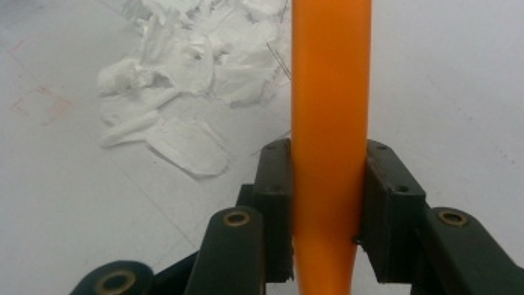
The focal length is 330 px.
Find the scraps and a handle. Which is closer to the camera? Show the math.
Scraps: pixel (194, 64), depth ≈ 25.2 cm
Handle: pixel (330, 118), depth ≈ 8.9 cm
Depths: 8.9 < 25.2
Closer to the camera: handle
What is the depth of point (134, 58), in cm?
26.5
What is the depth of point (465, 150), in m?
0.190
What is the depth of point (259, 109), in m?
0.220
